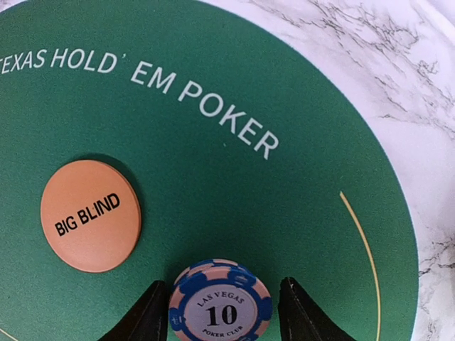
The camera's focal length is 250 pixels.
**Question:** I'm trying to aim at the orange BIG BLIND button — tell me the sideways and up/down shift.
A. right by 5.6 cm / up by 3.2 cm
B. left by 5.6 cm / up by 3.2 cm
C. left by 5.6 cm / down by 3.2 cm
D. right by 5.6 cm / down by 3.2 cm
**Answer:** B

**Question:** In the direction the gripper is pointing, how far off is the orange BIG BLIND button? [cm]
**Answer:** 1.4 cm

